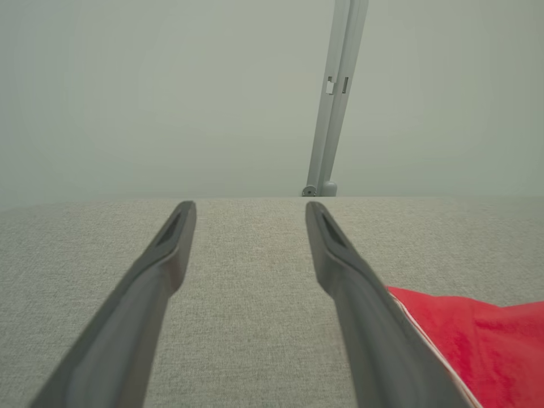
The spot at [87, 218] appears at a camera distance of 12 inches.
In the depth comparison of the spot at [239, 109] and the spot at [378, 162], the closer one is the spot at [239, 109].
The spot at [186, 97] lies at roughly 22 inches from the camera.
